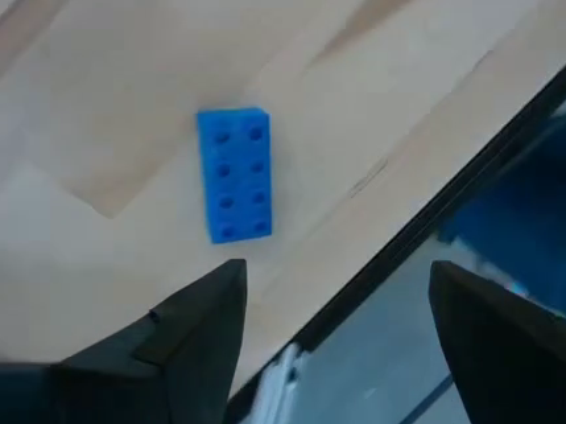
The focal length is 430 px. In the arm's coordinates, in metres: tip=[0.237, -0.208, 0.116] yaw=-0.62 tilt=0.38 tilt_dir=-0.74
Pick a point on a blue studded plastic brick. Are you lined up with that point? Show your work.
Blue studded plastic brick: pixel (234, 130)
Spot straight below the gripper: (243, 164)
Gap right in the image ≈ -0.003 m
Gap up in the image ≈ 0.016 m
Image right, in the arm's axes = (cos(yaw), sin(yaw)) = (cos(-0.62), sin(-0.62)) = (0.814, -0.581)
Image up, in the arm's axes = (-sin(yaw), cos(yaw)) = (0.581, 0.814)
Move = gap right × image right + gap up × image up = -0.003 × (0.814, -0.581) + 0.016 × (0.581, 0.814) = (0.007, 0.015) m
New position = tip + move = (0.237, -0.208) + (0.007, 0.015) = (0.244, -0.193) m
Length of the move = √(0.007² + 0.015²) = 0.017 m
Lined up (within 0.02 m)? 0.017 < 0.02, so yes
